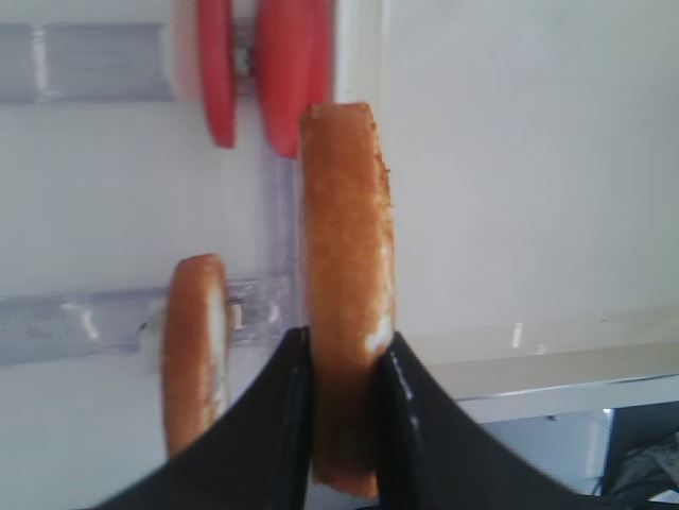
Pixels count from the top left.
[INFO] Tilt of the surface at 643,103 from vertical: 90°
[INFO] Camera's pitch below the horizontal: 70°
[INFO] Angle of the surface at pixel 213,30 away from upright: 67°
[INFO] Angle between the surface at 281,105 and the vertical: 25°
